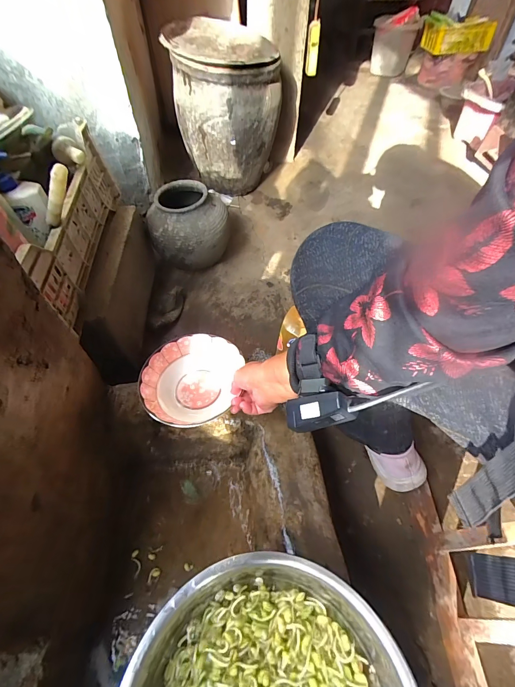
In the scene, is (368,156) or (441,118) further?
(441,118)

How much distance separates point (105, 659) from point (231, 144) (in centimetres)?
118.0

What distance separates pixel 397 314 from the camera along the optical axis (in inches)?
10.09

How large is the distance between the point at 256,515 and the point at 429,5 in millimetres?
2717

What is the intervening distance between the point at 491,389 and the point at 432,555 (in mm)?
393

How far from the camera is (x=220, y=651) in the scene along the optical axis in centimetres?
33.1

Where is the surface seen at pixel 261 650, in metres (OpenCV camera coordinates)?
(0.004, 0.322, 0.339)

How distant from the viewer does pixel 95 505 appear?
0.463m

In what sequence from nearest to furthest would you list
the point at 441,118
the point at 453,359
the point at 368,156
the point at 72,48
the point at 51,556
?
the point at 453,359, the point at 51,556, the point at 72,48, the point at 368,156, the point at 441,118

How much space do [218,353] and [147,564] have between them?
0.354 meters

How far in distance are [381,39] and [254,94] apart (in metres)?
1.633

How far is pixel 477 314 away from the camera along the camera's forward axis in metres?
0.214

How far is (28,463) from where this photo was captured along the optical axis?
1.144ft

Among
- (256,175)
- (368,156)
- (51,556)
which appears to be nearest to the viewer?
(51,556)

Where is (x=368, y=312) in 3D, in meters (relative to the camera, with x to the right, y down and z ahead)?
(0.096, -0.027, 0.281)

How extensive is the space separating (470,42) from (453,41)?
11.5 cm

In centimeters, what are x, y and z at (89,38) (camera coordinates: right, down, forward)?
(-36.8, -66.7, 70.7)

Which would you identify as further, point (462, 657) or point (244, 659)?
point (462, 657)

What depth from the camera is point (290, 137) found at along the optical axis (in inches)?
50.21

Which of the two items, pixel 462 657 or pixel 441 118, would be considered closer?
pixel 462 657

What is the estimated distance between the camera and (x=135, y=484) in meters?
0.566

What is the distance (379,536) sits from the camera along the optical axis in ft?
1.844

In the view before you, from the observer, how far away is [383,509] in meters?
0.589
